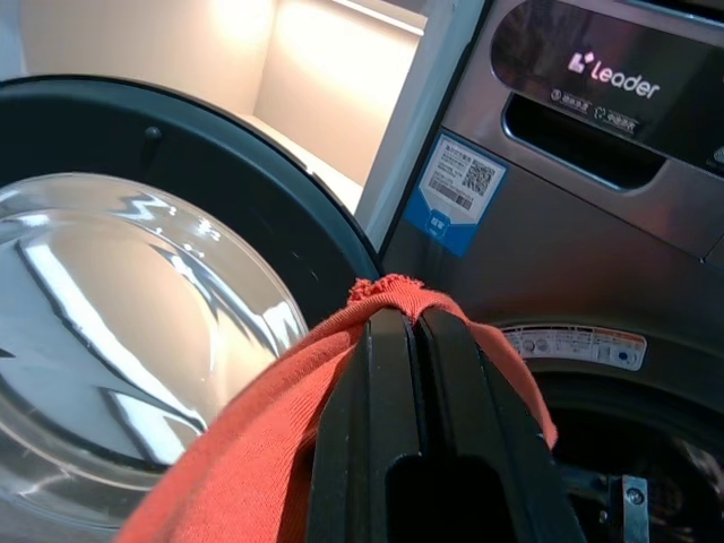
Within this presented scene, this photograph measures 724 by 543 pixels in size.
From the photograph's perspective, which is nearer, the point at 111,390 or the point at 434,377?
the point at 434,377

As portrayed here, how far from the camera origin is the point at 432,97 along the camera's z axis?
30.7cm

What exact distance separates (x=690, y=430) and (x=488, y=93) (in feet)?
0.818

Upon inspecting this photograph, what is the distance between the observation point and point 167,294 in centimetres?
29.5

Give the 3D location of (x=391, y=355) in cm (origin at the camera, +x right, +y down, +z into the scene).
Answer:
(0.6, 1.6, 8.8)

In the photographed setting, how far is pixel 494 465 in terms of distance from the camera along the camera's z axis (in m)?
0.063

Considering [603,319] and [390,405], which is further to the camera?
[603,319]

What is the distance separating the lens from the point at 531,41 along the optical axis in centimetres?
26.9

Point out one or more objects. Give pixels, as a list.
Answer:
- black-rimmed glass door [126, 341]

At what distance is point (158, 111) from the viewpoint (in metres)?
0.264

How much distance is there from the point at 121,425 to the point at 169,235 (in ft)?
0.562

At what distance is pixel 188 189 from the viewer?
0.917 feet

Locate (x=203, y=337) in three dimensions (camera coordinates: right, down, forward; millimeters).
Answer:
(-110, 44, 309)

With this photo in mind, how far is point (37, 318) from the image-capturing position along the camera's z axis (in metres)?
0.308

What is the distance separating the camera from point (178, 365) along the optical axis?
319 mm

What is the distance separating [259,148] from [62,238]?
140 millimetres

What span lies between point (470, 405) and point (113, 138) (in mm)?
279

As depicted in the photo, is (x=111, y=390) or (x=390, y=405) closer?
(x=390, y=405)
